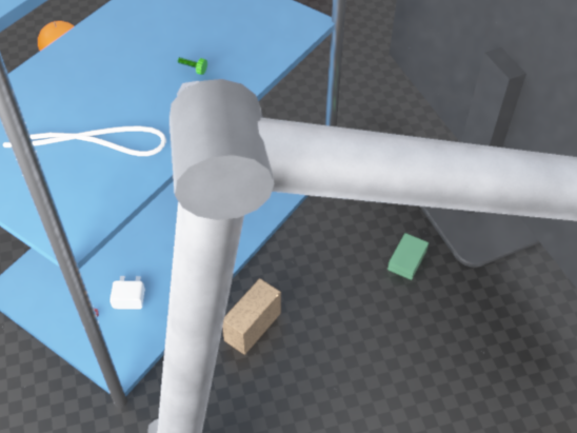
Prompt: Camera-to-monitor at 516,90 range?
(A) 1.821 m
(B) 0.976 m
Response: (B)

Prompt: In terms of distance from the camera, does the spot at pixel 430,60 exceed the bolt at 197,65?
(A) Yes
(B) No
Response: (A)

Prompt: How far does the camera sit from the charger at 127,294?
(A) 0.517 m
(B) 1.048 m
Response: (B)

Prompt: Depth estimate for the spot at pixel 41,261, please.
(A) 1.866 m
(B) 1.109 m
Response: (B)

